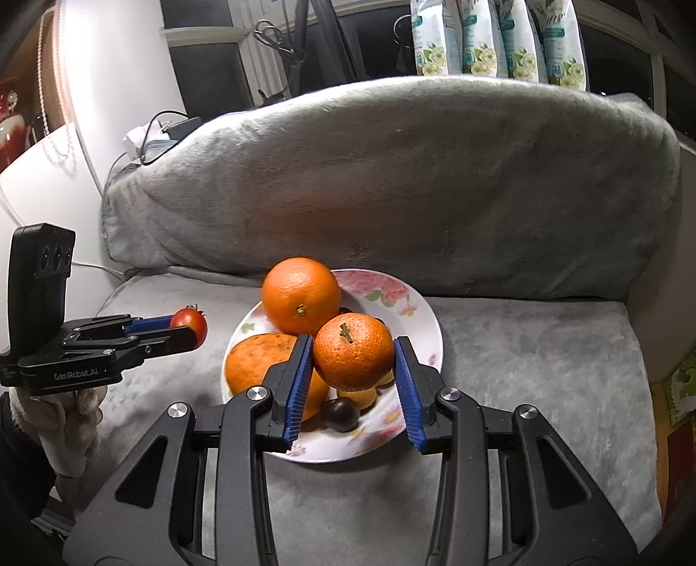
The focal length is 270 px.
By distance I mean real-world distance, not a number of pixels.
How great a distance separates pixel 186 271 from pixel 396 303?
34.2 cm

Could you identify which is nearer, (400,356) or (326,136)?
(400,356)

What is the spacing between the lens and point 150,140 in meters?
0.29

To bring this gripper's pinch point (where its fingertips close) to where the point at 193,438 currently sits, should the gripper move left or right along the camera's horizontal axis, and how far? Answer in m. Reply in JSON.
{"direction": "left", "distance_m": 0.049}

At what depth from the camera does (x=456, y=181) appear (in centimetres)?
17.8

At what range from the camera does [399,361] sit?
0.344ft

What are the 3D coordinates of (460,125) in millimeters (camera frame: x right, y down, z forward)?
(75, -102, 151)

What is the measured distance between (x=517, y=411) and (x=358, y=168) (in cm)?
18.4

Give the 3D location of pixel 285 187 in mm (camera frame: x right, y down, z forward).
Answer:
(-55, -75, 215)

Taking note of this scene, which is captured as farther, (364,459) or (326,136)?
(326,136)

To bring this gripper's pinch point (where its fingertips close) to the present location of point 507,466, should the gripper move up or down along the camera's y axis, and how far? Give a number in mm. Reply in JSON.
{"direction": "down", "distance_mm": 22}

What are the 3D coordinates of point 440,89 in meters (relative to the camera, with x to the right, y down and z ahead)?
(0.061, -0.127, 0.143)

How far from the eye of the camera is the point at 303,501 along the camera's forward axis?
0.13 metres

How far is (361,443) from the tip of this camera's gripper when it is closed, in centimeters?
6.6

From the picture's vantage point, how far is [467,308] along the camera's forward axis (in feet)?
0.76

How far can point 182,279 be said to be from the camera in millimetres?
380

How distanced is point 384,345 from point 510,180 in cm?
15.2

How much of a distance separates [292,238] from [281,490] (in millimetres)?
218

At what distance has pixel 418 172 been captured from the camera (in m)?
0.18

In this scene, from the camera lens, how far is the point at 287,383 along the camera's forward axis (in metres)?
0.08

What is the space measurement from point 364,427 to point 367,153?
191mm

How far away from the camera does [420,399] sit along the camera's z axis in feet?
0.25

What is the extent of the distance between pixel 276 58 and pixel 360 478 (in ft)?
3.89

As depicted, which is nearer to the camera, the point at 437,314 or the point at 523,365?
the point at 523,365

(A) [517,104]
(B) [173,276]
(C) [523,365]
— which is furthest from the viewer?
(B) [173,276]

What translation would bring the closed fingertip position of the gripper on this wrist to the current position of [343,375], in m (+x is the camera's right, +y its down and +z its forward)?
(-0.004, 0.003, -0.027)

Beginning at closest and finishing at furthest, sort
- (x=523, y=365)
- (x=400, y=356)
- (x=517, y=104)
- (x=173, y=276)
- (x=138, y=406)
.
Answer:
(x=400, y=356)
(x=517, y=104)
(x=523, y=365)
(x=138, y=406)
(x=173, y=276)
